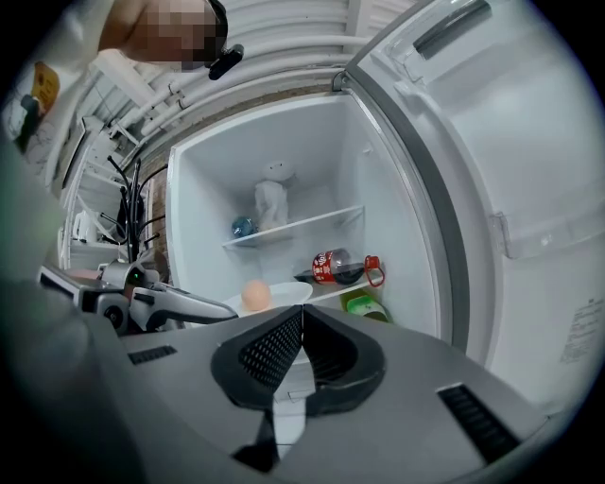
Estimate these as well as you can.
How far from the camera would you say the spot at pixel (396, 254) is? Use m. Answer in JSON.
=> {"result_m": 0.274}
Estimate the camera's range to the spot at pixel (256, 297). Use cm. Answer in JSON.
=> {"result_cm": 16.6}
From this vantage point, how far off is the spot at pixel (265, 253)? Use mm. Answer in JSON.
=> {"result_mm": 643}
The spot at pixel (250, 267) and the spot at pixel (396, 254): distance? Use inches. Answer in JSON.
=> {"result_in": 18.6}
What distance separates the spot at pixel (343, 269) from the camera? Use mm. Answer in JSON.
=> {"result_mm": 365}
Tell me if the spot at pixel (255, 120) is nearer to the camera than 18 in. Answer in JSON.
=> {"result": true}
